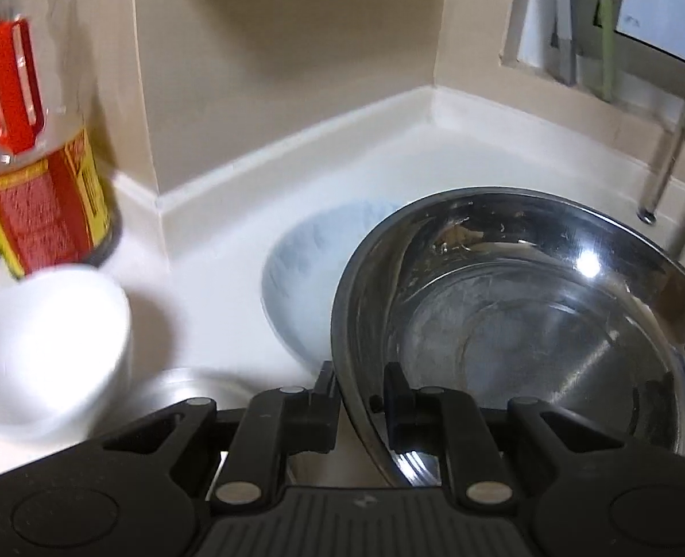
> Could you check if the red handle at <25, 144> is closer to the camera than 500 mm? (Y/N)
Y.
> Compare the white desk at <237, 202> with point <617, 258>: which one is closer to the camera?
That's point <617, 258>.
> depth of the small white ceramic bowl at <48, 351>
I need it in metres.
Close to 0.244 m.
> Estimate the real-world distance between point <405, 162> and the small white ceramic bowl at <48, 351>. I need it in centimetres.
approx 43.9 cm
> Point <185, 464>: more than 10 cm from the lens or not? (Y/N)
N.
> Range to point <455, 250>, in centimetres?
It's about 22.1 cm away.
